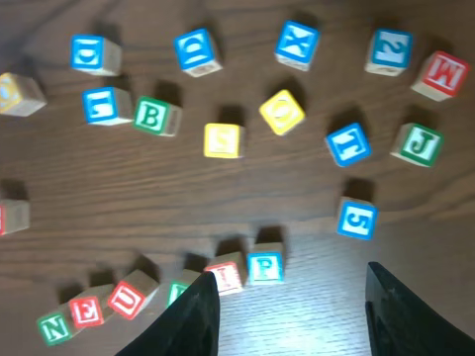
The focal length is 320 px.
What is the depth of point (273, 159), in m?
0.316
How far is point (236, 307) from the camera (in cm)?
33.2
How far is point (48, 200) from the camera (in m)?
0.342
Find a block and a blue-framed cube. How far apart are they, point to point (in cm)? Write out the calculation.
Block: at (14, 94), depth ≈ 30.3 cm
Blue-framed cube: at (348, 144), depth ≈ 27.9 cm
Difference in the image plane ≈ 31.7 cm
Depth difference = 30.3 - 27.9 = 2.4 cm
Straight-line distance = sqrt(difference in the image plane^2 + depth difference^2) = sqrt(31.7^2 + 2.4^2) = 31.8 cm
